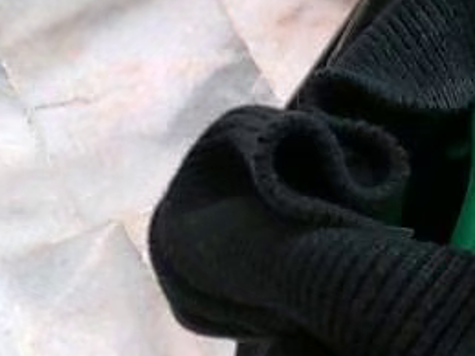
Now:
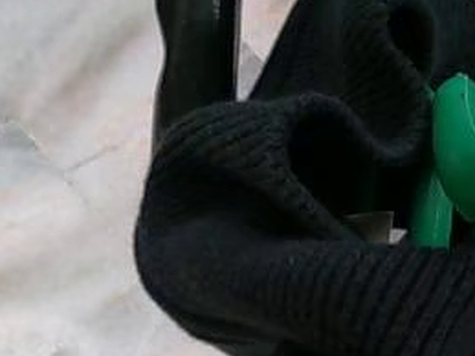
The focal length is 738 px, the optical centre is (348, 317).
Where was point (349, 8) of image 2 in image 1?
moved
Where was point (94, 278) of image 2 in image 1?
[26, 220]
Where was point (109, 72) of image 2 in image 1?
[102, 27]
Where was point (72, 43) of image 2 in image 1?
out of view
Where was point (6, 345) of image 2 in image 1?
out of view
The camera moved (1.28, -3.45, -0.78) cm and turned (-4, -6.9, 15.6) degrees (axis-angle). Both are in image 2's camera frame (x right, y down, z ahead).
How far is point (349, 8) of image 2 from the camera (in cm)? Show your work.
Match in image 1: it moved, so can't triangulate
Depth: about 10.1 cm
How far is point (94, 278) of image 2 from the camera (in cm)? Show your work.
Match in image 1: (26, 220)
Lens distortion: small
Without the rotation = (26, 220) rotated by (4, 6.9, -15.6) degrees = (104, 249)
Disparity in y = 249 - 278 = -29 px
Pixels from centre = 249 - 317 = -68 px
Depth = (focal length * move down - pixels from centre * move ahead) / disparity = (738 * (-3.45) - (-68) * (-0.78)) / (-29) = (-2546.1 - 53.04) / (-29) = -2599.14 / (-29) = 89.6 cm
